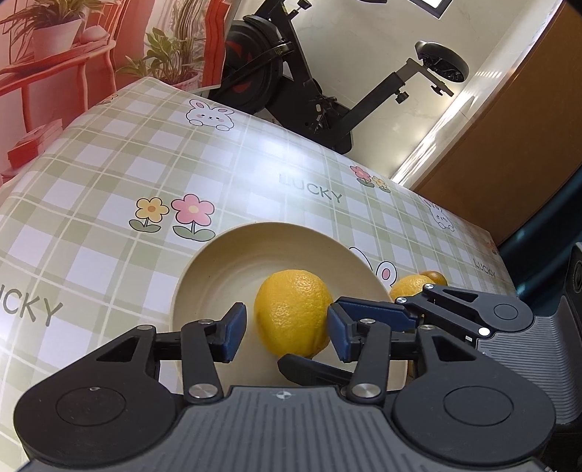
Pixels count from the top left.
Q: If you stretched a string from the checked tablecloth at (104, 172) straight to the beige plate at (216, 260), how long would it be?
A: 15.1 centimeters.
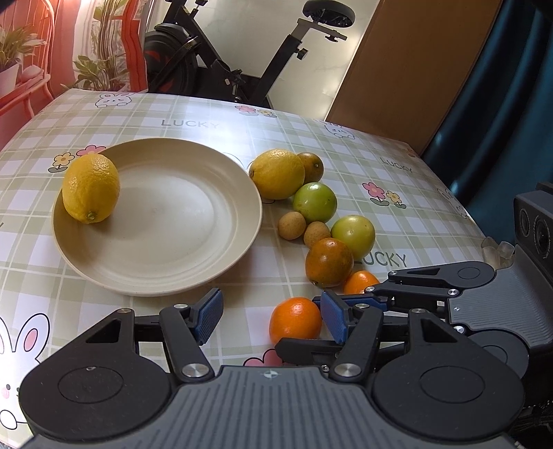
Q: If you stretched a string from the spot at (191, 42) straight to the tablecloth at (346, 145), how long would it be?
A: 90.0 centimeters.
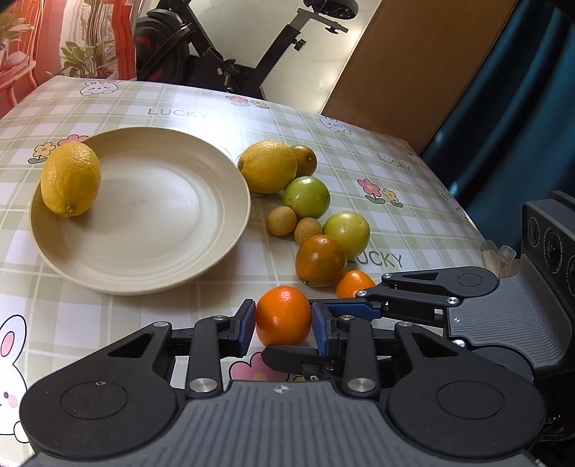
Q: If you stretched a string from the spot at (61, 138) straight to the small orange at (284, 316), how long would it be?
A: 32.2 centimeters.
